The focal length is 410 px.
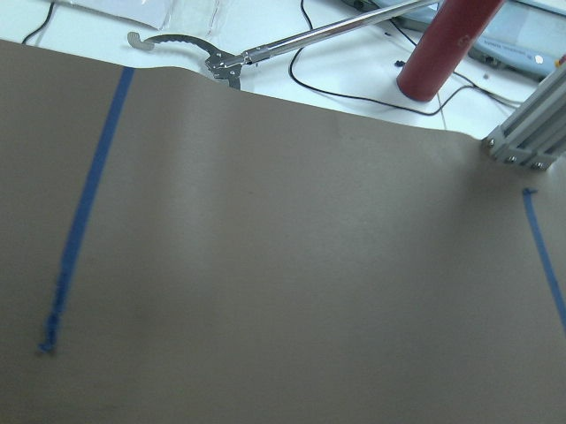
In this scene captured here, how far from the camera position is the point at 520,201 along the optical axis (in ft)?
1.34

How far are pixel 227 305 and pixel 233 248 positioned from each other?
0.148 feet

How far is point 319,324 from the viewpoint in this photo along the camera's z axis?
0.30 m

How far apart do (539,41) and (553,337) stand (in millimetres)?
605

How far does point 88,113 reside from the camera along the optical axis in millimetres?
351

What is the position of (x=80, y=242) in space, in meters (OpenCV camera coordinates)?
(-0.146, 0.020, 0.296)

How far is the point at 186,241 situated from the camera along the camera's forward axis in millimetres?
313

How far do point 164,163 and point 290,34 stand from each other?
380mm

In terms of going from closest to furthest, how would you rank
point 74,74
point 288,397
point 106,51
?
point 288,397
point 74,74
point 106,51

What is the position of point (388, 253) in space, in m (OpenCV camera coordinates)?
(0.088, 0.033, 0.346)

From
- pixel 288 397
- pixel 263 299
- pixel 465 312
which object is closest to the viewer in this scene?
pixel 288 397

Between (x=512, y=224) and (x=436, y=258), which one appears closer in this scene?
(x=436, y=258)

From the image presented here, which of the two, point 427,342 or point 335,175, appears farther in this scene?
point 335,175

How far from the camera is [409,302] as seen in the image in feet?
1.07

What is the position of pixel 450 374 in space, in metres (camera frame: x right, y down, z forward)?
(0.123, 0.119, 0.304)

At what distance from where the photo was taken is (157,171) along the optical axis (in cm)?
33.7

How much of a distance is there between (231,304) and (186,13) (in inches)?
18.41

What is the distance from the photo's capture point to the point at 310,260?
0.33m

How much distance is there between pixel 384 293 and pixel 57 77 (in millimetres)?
337

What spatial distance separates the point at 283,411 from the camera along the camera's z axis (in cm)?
26.9

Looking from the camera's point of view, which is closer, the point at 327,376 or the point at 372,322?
the point at 327,376

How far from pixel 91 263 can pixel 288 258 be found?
5.65 inches

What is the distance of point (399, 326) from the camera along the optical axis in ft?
1.03
